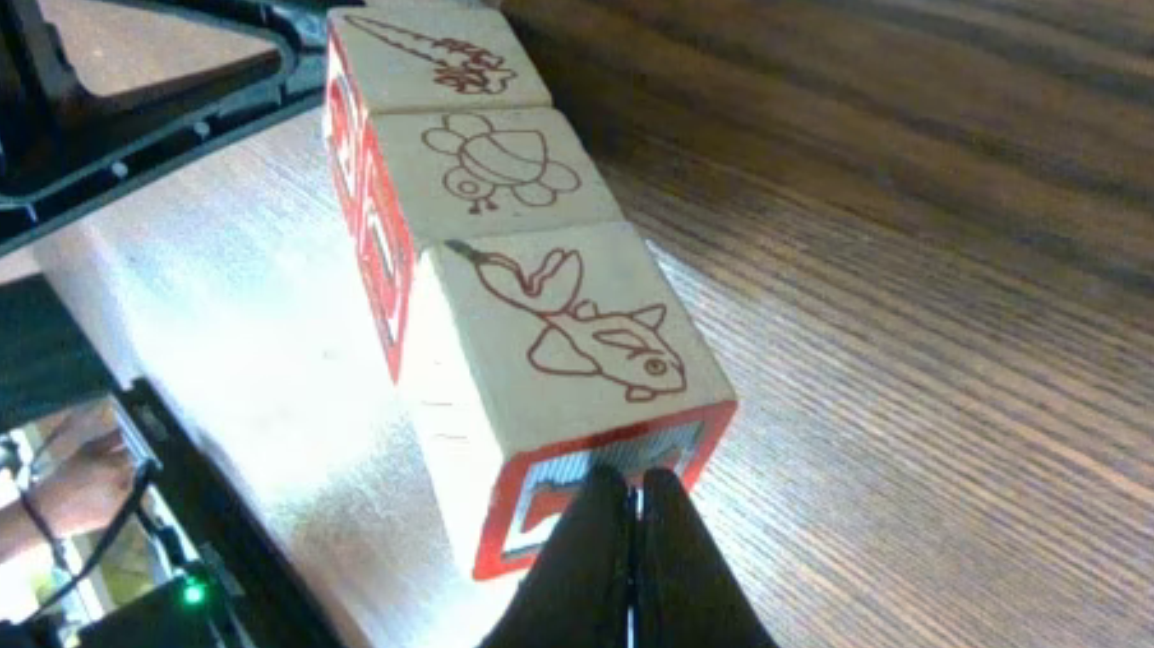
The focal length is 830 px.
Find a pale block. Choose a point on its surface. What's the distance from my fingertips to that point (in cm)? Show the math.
Where the fingertips would meet: at (624, 507), depth ≈ 9.5 cm
Pale block: at (562, 376), depth ≈ 9.2 cm
Forward = object depth - fingertip depth = 9.2 - 9.5 = -0.3 cm
Right of the fingertips ≈ -0.7 cm
Down from the fingertips ≈ -1.6 cm
Distance = √(forward² + right² + down²) = √((-0.3)² + (-0.7)² + (-1.6)²) = 1.8 cm
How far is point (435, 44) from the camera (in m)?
0.14
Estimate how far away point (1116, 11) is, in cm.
8.2
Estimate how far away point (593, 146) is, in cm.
14.4
